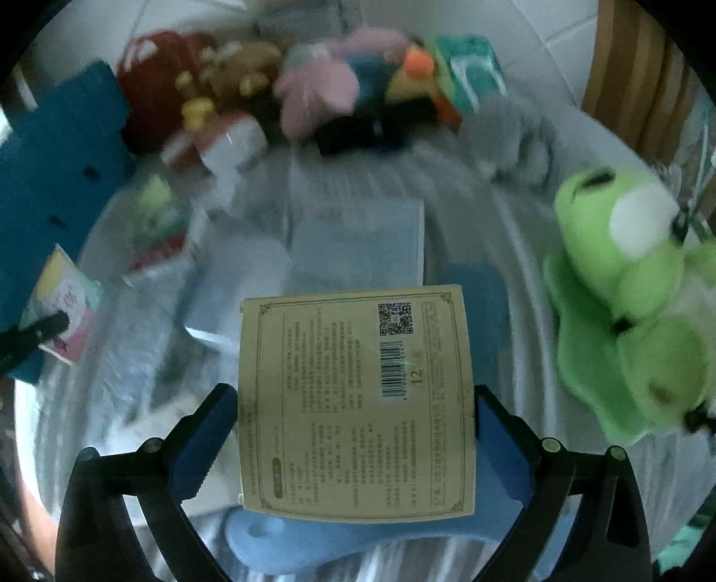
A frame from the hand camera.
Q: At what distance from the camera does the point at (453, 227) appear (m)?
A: 0.216
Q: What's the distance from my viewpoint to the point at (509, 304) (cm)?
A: 17.7
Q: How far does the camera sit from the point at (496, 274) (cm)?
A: 19.0
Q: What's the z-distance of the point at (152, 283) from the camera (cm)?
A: 24.1
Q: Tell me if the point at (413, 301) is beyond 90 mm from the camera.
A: Yes.
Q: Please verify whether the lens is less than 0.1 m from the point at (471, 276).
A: No.
